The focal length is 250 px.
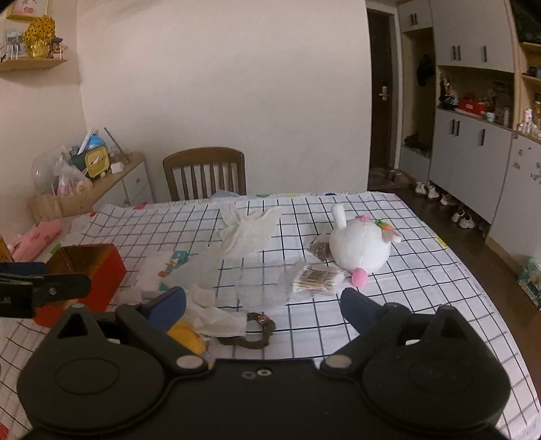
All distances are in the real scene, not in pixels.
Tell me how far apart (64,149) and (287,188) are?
1.192 meters

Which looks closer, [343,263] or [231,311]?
[231,311]

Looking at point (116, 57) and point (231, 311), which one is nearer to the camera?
point (231, 311)

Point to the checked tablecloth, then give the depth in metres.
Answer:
(418,283), 0.368 metres

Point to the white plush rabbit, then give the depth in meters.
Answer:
(360,245), 0.375 meters

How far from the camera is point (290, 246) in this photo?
0.495 meters

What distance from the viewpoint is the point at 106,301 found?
36.8 cm

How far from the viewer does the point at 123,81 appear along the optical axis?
1016mm

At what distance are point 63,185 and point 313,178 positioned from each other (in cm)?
125.2

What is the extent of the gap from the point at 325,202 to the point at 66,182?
939 mm

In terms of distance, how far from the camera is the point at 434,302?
327 millimetres

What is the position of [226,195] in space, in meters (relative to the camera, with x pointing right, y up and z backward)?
(-0.192, 0.175, -1.210)

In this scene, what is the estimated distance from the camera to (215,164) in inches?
49.34

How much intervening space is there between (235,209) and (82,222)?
0.553m

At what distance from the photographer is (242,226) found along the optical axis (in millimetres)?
448

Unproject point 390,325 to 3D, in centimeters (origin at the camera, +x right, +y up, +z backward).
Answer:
(4.1, -3.1, -7.2)

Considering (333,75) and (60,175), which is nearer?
(60,175)

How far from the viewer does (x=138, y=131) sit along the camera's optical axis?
1174mm

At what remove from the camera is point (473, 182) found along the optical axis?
1612 mm
